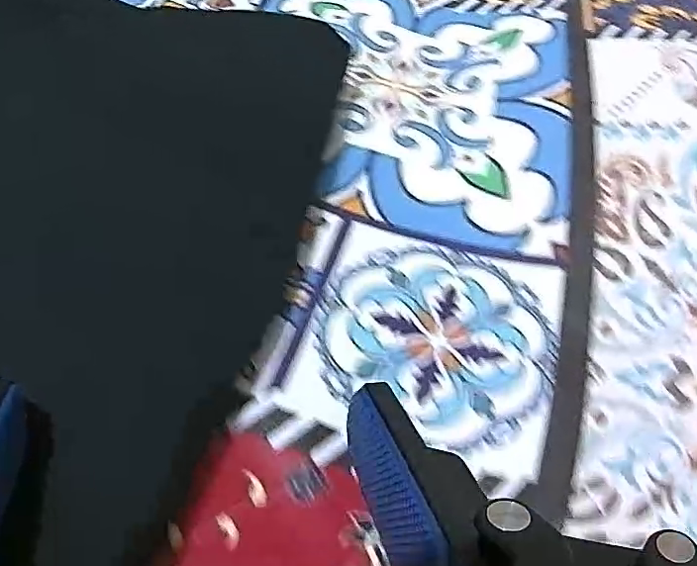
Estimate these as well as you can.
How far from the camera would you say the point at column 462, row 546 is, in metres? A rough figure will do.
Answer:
0.08 metres
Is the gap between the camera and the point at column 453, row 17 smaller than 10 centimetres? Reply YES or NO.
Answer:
NO
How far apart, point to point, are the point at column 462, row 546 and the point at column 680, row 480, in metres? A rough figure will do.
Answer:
0.08 metres
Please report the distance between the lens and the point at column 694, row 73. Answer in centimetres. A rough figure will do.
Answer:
18 centimetres
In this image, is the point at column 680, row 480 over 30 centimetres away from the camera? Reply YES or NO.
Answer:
NO
